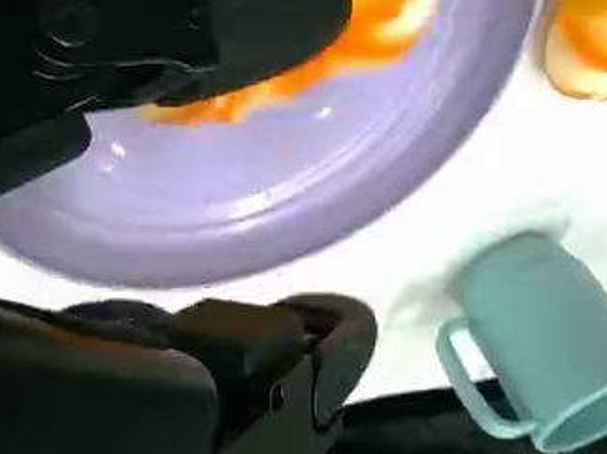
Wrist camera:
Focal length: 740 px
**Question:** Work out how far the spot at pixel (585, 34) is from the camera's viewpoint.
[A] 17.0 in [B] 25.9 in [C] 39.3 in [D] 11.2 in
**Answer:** D

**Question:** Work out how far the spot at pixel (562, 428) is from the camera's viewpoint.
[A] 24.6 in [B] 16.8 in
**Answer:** B

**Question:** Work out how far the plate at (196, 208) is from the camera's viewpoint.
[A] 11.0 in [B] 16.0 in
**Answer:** A

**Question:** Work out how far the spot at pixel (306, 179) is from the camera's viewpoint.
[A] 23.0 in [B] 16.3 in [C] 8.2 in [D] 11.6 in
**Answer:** D

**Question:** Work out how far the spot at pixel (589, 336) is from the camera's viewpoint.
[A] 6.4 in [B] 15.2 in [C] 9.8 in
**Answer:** B

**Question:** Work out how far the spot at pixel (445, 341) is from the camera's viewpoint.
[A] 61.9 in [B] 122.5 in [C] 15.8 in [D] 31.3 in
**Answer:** C

